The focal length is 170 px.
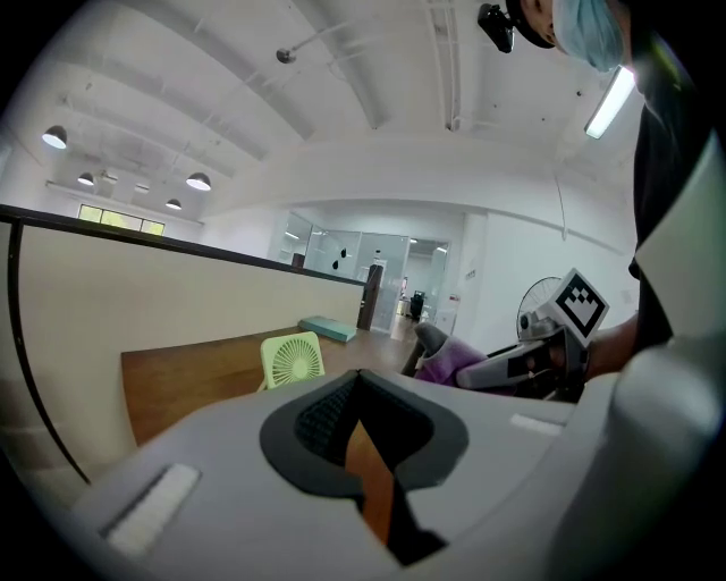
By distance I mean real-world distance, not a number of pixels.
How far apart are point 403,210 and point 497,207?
7.373 ft

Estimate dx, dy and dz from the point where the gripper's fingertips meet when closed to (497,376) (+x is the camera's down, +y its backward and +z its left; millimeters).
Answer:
(35, -25, -131)

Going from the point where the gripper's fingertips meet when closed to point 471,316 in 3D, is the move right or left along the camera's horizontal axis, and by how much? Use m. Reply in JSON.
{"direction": "right", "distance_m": 1.351}

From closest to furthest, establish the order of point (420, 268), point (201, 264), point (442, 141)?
point (201, 264), point (442, 141), point (420, 268)

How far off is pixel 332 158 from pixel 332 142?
1.560 feet

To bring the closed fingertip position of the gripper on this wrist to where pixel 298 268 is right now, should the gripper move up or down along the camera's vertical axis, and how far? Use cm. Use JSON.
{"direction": "up", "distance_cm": 15.1}

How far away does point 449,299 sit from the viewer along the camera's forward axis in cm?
290.5

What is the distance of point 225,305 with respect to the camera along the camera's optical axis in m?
0.461

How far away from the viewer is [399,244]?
4.071 meters

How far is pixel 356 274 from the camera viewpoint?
434.9 centimetres

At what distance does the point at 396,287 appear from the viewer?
13.177 ft

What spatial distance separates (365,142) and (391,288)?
307.4 cm

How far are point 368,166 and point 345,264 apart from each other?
8.359 ft

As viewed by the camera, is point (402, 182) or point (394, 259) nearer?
point (402, 182)

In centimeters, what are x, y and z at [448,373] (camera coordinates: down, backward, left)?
(9.5, -16.7, -9.8)

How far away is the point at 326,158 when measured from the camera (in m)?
2.668

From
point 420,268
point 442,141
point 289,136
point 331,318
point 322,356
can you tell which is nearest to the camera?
point 322,356

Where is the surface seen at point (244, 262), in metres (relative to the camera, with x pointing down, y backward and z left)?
(-0.089, -0.510, 0.390)

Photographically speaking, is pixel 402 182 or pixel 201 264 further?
pixel 402 182

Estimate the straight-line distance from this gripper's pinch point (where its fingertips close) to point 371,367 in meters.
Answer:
0.486

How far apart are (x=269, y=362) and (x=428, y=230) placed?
4.098 m

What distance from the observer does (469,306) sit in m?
2.025

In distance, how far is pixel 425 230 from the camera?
145.33 inches

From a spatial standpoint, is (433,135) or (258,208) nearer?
(433,135)

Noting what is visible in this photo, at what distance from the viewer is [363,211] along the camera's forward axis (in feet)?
12.974

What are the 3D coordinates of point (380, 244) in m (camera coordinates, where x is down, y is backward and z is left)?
(-1.125, -4.223, -0.514)

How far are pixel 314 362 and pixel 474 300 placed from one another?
2.119 meters
